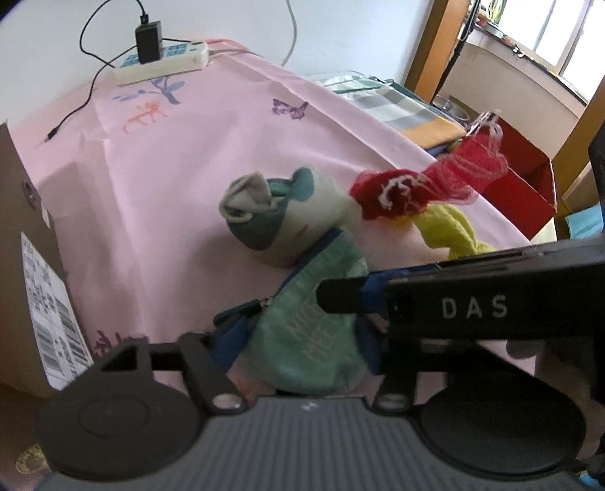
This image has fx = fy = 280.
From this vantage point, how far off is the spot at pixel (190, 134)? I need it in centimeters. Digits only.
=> 25.8
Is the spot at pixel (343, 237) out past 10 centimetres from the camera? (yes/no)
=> yes
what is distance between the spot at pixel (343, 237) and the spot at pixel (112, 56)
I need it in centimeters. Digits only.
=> 54.1
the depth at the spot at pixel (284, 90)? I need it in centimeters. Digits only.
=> 33.6
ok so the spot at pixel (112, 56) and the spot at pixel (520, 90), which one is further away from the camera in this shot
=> spot at pixel (520, 90)
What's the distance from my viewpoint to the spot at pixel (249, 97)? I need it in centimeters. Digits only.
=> 31.7
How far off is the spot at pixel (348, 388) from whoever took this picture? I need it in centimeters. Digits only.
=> 14.5
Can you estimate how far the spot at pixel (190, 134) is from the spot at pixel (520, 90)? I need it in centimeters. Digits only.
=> 239.8
